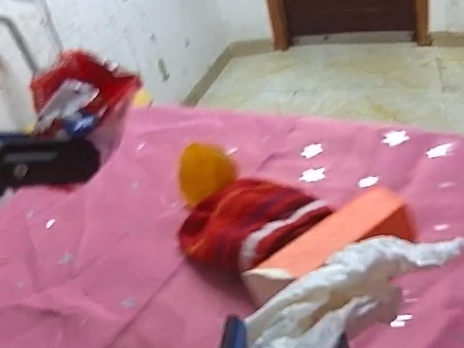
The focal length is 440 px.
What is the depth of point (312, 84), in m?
2.06
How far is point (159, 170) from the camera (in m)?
0.33
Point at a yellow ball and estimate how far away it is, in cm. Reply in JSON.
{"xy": [207, 166], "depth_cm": 27.2}
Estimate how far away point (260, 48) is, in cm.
249.7
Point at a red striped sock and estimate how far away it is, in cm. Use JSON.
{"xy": [253, 227], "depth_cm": 23.4}
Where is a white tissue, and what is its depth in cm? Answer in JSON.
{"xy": [332, 310], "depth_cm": 12.0}
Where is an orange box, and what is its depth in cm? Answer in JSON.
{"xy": [347, 227], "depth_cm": 21.8}
